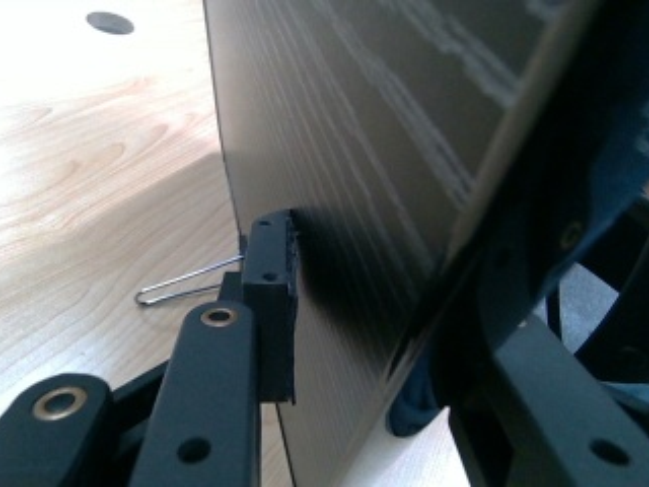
Please tell me whether pixel (23, 138) or pixel (489, 372) is farther from the camera.
A: pixel (23, 138) B: pixel (489, 372)
Answer: A
Pixel (572, 218) is less than 40 millimeters from camera, true?
A: No B: Yes
Answer: A
How far off is pixel (15, 167) from whoever took this picture?
A: 410 millimeters B: 285 millimeters C: 198 millimeters
Answer: B
From this vantage point, how far off is pixel (25, 138)?
A: 214 millimeters B: 305 millimeters C: 150 millimeters D: 435 millimeters
Answer: B
Depth estimate for pixel (512, 106), please.
A: 40 millimeters B: 67 millimeters C: 15 millimeters D: 25 millimeters
Answer: A
How long would a straight line from pixel (15, 167) to pixel (23, 138) be?
Answer: 33 millimeters.
Estimate depth: pixel (155, 289).
A: 269 millimeters B: 562 millimeters C: 389 millimeters D: 186 millimeters
Answer: A
